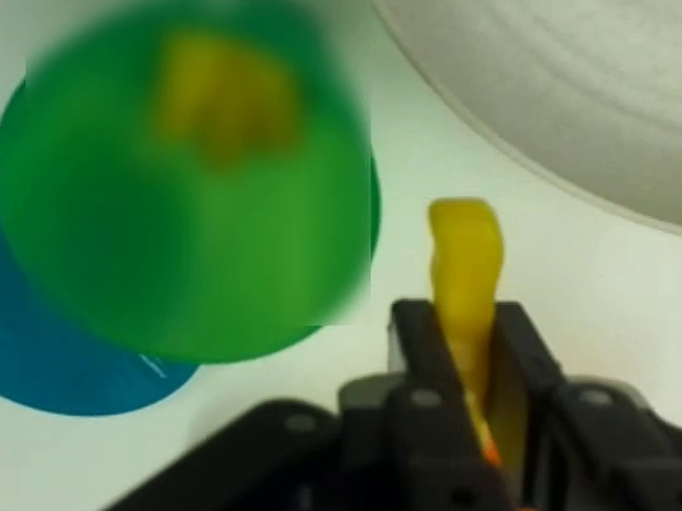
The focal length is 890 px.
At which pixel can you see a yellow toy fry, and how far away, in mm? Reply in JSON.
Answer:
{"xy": [466, 253], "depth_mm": 153}

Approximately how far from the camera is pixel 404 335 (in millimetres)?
155

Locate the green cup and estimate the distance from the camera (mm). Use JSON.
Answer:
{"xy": [186, 233], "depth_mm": 174}

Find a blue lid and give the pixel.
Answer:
[40, 317]

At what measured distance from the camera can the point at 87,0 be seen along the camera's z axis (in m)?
0.232

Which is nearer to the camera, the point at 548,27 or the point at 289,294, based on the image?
the point at 289,294

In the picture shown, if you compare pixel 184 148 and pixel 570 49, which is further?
pixel 570 49

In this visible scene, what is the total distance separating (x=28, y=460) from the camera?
0.327 meters

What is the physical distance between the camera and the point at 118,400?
0.960 feet

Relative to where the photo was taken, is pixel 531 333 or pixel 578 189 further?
pixel 578 189

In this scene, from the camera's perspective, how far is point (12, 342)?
28.6 centimetres

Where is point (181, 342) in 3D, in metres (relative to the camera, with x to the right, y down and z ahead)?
(-0.034, 0.018, 0.188)

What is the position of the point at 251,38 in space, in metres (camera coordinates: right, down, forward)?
(-0.016, -0.039, 0.158)

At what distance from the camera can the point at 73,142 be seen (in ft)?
0.549

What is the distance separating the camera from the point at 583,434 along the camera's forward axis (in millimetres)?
121

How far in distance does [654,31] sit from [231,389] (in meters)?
0.172

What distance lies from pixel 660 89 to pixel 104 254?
143 mm

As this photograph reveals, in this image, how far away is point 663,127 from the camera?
22.9 centimetres

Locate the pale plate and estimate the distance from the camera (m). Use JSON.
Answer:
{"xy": [576, 159], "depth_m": 0.220}

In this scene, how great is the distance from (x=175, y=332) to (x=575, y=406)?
90mm

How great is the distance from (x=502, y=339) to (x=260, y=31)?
0.226 ft
